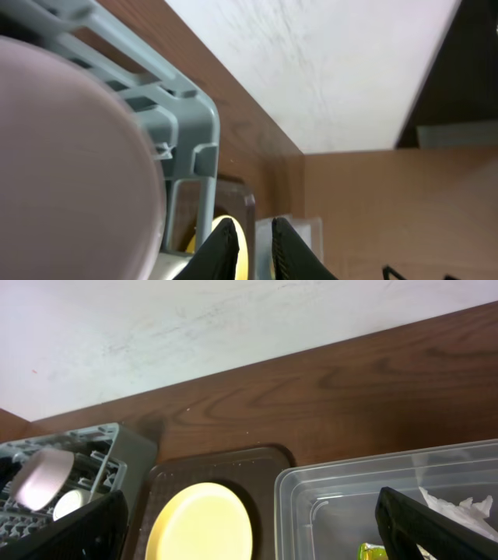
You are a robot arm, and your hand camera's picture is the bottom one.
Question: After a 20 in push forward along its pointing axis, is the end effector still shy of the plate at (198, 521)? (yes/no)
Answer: No

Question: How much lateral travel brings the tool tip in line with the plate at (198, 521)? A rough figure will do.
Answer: 3 in to the left, approximately.

